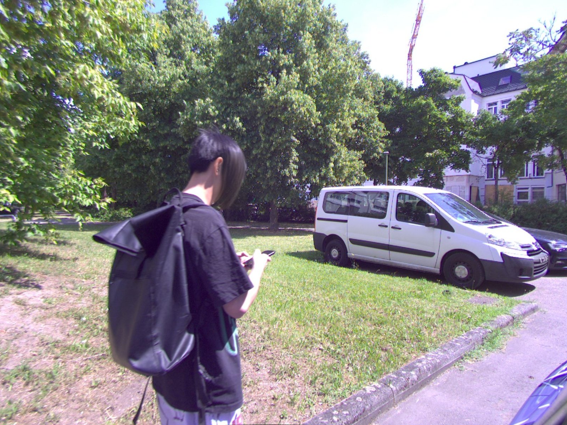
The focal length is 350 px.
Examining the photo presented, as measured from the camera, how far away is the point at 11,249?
4.69 m

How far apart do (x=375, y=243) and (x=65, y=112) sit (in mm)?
6173

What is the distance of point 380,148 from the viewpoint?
2203 centimetres

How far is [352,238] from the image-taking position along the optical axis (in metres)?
8.21

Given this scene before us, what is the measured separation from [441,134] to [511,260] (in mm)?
20701

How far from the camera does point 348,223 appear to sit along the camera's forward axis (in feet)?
27.6

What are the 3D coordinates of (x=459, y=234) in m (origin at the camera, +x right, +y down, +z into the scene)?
(3.19, 0.39, 6.49)

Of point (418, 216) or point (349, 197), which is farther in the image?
point (349, 197)

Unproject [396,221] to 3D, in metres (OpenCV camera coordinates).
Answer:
(2.36, 0.18, 7.45)

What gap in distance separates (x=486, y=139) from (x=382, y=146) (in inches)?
228

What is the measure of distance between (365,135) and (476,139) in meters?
6.61

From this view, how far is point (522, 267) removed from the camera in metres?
5.98

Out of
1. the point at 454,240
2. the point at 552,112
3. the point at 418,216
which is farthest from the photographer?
the point at 552,112

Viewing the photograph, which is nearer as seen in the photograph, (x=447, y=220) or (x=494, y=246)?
(x=494, y=246)

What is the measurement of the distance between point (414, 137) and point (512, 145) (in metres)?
5.56

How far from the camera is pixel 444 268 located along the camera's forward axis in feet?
22.0

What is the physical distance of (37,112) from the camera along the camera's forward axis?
547cm

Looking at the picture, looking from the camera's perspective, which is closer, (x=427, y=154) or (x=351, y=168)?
(x=351, y=168)

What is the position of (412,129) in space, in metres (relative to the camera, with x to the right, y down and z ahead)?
(9.01, -5.60, 24.85)

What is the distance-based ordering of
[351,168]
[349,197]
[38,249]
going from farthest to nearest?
[351,168] > [349,197] > [38,249]

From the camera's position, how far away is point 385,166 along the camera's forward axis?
2416 centimetres

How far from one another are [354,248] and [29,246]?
6309 mm

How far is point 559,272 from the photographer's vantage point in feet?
26.1
